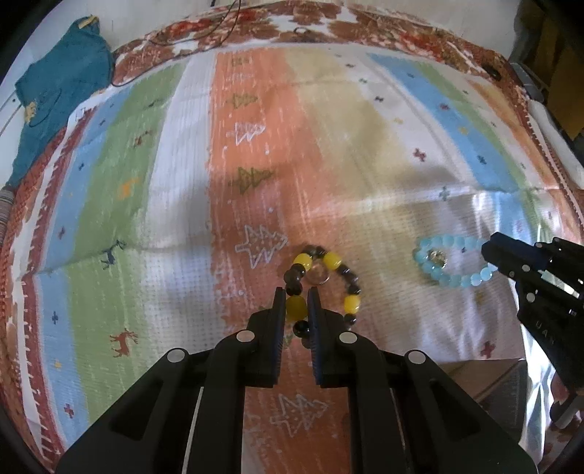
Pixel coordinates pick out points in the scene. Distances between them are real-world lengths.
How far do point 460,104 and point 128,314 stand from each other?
0.609 metres

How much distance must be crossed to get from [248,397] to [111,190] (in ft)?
0.829

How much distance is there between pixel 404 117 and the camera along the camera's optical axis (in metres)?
0.245

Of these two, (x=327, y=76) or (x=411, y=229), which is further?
(x=327, y=76)

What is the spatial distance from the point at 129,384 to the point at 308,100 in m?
0.365

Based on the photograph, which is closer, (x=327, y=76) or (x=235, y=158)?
(x=235, y=158)

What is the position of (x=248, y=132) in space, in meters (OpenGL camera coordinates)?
(-0.052, 0.118, -0.221)

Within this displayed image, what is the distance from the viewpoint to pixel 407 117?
0.807 feet

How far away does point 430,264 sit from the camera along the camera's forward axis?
0.172 meters

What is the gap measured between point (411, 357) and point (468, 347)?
15.8 centimetres

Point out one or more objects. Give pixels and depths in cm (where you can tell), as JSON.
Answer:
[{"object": "yellow-and-black bead bracelet", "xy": [352, 303]}, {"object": "metal ring", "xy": [318, 275]}, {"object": "thin dark cable", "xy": [218, 27]}, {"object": "teal garment", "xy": [61, 84]}, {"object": "striped cloth", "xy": [182, 182], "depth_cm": 19.4}]

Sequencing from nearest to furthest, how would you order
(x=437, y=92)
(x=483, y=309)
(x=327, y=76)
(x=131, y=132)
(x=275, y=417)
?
(x=275, y=417)
(x=483, y=309)
(x=131, y=132)
(x=327, y=76)
(x=437, y=92)

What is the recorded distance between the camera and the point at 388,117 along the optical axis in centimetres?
24.2

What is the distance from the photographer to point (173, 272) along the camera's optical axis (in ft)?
0.525

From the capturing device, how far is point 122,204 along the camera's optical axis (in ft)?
0.596

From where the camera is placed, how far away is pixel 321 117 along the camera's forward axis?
236 mm

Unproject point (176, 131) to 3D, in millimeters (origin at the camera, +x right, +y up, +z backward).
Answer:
(-145, 132, -220)

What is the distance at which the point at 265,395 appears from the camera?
0.129 m
